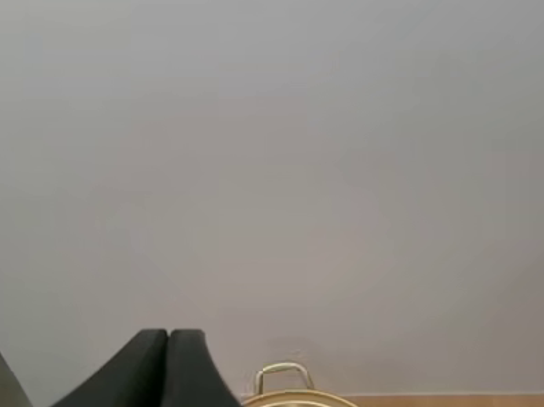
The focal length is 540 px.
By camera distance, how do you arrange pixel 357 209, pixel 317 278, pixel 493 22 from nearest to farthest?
pixel 493 22
pixel 357 209
pixel 317 278

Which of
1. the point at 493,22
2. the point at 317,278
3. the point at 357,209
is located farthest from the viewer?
the point at 317,278

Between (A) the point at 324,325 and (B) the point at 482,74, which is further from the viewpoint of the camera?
(A) the point at 324,325

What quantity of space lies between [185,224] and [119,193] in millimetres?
66

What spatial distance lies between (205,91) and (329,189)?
12.9 cm

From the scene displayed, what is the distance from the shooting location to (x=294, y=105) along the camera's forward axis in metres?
0.414

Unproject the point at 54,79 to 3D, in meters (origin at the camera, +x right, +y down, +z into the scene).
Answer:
(-0.176, -0.101, 0.421)

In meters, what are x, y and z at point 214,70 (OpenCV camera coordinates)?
(-0.044, -0.100, 0.405)

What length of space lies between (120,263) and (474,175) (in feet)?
1.082

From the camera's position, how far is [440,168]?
43.0 cm

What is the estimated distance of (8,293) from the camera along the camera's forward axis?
0.562 m

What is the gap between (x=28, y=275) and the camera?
54.3 centimetres

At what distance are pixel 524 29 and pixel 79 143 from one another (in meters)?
0.350

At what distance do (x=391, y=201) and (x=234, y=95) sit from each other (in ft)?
0.508

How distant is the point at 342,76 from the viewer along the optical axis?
1.313ft

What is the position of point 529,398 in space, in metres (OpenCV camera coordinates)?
(0.244, 0.186, 0.522)

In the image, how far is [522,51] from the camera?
1.248 ft

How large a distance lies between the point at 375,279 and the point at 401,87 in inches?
7.04

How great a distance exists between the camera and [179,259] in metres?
0.508

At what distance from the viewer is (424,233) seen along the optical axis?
1.512 feet

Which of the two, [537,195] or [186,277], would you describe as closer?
[537,195]

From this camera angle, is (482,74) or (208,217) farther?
(208,217)

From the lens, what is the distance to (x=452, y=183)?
0.435 metres
